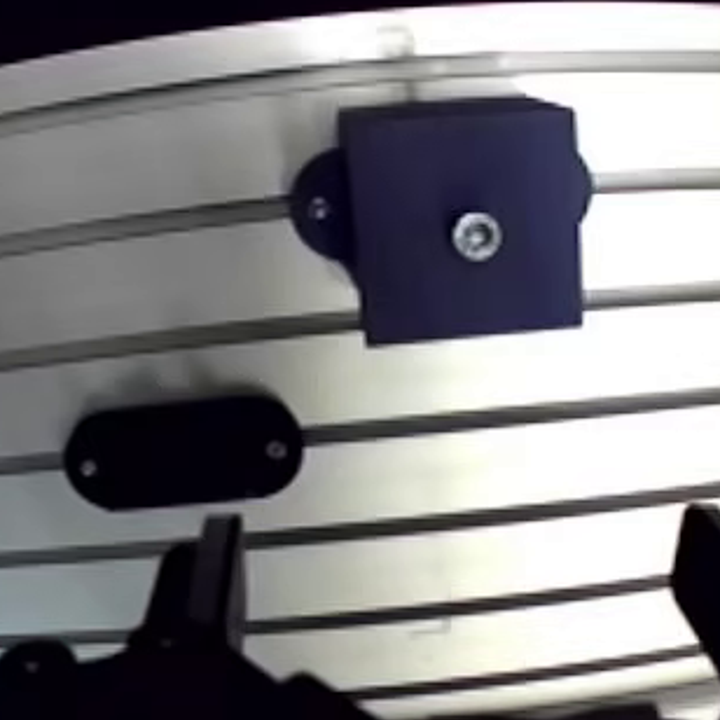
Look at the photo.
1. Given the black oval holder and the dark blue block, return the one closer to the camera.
the dark blue block
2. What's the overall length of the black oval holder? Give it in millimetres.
105 millimetres
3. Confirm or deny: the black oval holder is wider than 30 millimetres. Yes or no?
yes
